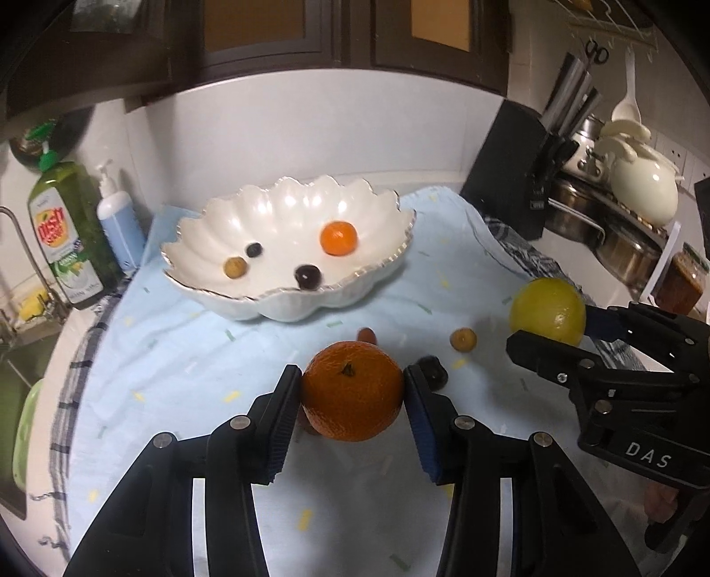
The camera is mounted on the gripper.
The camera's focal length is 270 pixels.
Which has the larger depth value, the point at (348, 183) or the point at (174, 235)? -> The point at (348, 183), by depth.
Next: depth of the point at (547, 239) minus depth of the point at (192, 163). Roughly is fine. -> 9 cm farther.
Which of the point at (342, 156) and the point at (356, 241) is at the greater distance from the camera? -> The point at (342, 156) is more distant.
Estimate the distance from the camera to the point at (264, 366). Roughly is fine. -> About 22 cm from the camera.
